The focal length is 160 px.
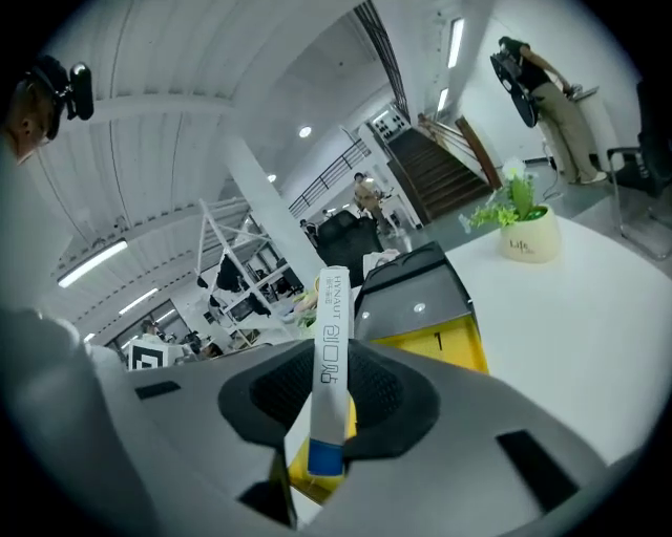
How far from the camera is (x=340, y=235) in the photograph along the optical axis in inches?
49.97

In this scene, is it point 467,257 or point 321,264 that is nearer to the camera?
point 467,257

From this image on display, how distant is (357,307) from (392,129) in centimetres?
816.8

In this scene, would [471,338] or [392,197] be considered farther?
[392,197]

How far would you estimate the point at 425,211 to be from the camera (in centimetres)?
243.5

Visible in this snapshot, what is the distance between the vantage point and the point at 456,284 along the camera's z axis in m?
0.207

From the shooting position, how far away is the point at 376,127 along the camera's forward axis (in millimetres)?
5578

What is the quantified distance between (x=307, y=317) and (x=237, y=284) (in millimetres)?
1332

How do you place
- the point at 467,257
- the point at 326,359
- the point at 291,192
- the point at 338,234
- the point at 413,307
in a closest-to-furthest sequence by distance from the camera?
the point at 326,359, the point at 413,307, the point at 467,257, the point at 338,234, the point at 291,192

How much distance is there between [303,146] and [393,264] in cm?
766.4

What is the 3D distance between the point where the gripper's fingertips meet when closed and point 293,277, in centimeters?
205.2

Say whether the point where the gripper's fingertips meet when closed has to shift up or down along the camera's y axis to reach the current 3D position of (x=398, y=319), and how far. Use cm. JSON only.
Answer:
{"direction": "down", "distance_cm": 3.7}

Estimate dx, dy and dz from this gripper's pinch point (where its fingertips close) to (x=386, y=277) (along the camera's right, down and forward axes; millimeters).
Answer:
(129, -24, 248)

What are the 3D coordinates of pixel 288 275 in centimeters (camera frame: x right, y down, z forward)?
(-61.7, 14.3, 210.0)

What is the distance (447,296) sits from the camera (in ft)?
0.674

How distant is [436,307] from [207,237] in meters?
2.182

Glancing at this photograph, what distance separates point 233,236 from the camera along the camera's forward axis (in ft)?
7.060

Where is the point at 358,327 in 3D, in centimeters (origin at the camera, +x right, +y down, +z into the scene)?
(4.7, 12.0, 28.8)

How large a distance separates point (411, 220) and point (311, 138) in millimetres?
5847

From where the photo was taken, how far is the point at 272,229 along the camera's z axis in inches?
60.67

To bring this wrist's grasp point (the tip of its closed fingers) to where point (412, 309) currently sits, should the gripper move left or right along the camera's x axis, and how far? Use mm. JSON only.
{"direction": "right", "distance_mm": 135}

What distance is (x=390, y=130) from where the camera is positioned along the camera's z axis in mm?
5459

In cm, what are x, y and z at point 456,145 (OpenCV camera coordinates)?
(244.2, -239.1, 224.9)

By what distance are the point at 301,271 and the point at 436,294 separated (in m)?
1.465

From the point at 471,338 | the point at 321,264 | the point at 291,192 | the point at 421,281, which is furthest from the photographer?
the point at 291,192

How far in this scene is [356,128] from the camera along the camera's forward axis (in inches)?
234.46
